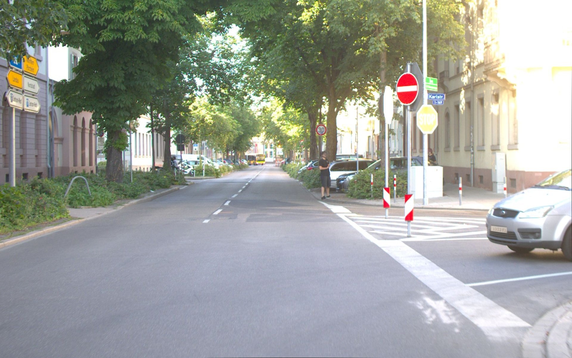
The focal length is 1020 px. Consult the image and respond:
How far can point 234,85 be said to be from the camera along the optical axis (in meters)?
63.0

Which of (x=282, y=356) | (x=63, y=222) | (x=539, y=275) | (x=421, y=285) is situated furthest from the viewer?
(x=63, y=222)

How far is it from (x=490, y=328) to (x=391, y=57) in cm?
2852

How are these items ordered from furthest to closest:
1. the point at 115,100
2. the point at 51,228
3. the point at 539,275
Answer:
1. the point at 115,100
2. the point at 51,228
3. the point at 539,275

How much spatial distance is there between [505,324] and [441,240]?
9.11 m

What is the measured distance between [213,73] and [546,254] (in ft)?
155

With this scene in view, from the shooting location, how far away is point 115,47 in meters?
38.0

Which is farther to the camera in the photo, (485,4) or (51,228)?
(485,4)

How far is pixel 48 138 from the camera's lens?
5195 cm

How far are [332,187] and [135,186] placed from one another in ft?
24.6

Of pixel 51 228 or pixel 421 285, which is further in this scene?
pixel 51 228

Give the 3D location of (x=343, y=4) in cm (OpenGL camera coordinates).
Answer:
(192, 550, -3300)

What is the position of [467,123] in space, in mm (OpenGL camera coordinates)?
(8413, 2363, -46720)

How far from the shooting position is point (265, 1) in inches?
1415

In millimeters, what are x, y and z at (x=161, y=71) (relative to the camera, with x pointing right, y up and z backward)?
(-4584, 3882, -38285)

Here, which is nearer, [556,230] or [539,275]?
[539,275]

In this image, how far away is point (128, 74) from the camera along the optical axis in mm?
36831

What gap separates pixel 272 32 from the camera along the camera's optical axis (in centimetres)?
3988

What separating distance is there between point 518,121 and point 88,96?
15.6 meters

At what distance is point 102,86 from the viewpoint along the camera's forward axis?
36.5 meters

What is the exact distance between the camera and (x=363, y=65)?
140ft

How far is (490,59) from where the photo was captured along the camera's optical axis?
135 feet

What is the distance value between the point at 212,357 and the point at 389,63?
29.9 meters
